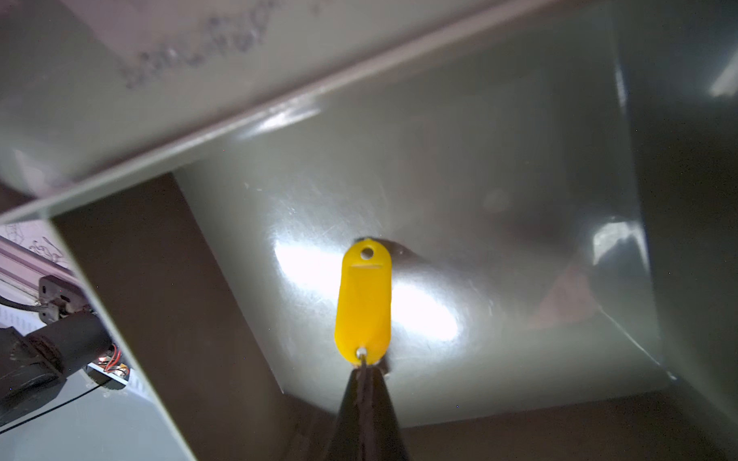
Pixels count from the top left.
Tell me: the spot at 440,363 or the spot at 378,327, which is nearer the camera?
=> The spot at 378,327
From where this photo was taken, how far away is the yellow-tagged key at 363,302, in millimetres?
=> 110 millimeters
Say the depth of the spot at 198,204. (Unit: millimetres)
=> 136 millimeters
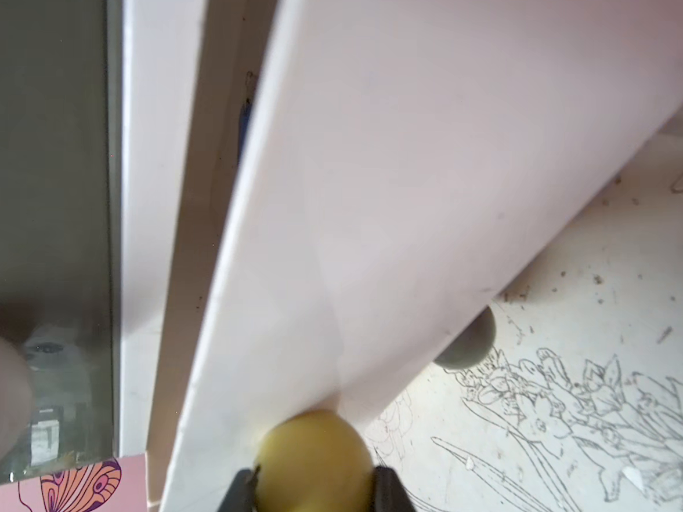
Tell me: the spot at 90,488 or the spot at 586,289, which is nearer the camera?
=> The spot at 586,289
From where this photo was taken, how far away is the spot at 177,140, in millimetres?
=> 63 millimeters
Say the depth of the spot at 390,485. (Unit: millimetres)
=> 85 millimeters
